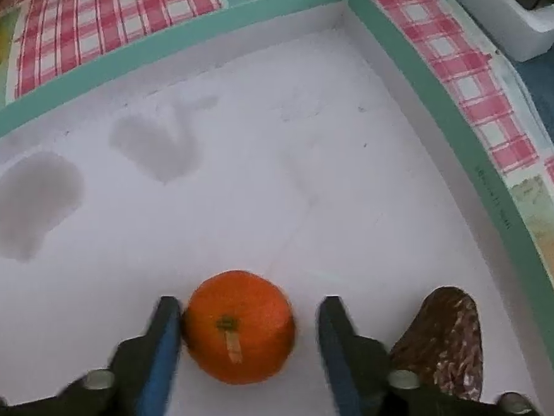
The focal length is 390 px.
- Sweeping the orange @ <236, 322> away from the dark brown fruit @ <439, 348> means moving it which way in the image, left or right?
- left
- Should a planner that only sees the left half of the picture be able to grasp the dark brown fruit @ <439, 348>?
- no
